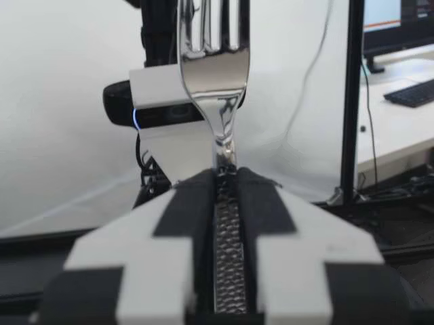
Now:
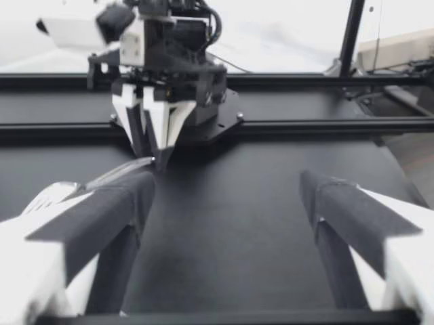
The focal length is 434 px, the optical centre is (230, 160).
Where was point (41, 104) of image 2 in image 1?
[47, 270]
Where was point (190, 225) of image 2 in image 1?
out of view
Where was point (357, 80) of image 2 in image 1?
[362, 206]
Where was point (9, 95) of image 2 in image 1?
[15, 263]
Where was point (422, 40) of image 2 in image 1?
[417, 153]
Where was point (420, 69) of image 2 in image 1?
[420, 189]
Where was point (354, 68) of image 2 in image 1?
[357, 195]
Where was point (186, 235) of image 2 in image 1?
out of view
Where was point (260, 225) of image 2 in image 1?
out of view
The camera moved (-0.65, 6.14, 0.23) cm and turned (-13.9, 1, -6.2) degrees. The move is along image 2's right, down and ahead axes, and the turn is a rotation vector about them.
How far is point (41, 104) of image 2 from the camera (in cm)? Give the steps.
Same point in image 1: (47, 270)
Lens distortion: small
Without the rotation = (47, 270) rotated by (13.9, -1, 6.2) degrees = (38, 143)
Parallax in y = 143 - 104 = 39 px
Pixels from centre = 143 - 160 = -17 px
Depth = (focal length * move down - pixels from centre * move ahead) / parallax = (434 * 6.14 - (-17) * 0.23) / 39 = (2664.76 - (-3.91)) / 39 = 2668.67 / 39 = 68.4 cm
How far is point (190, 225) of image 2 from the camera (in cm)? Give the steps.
Same point in image 1: out of view, so can't triangulate
Estimated depth: about 48.7 cm
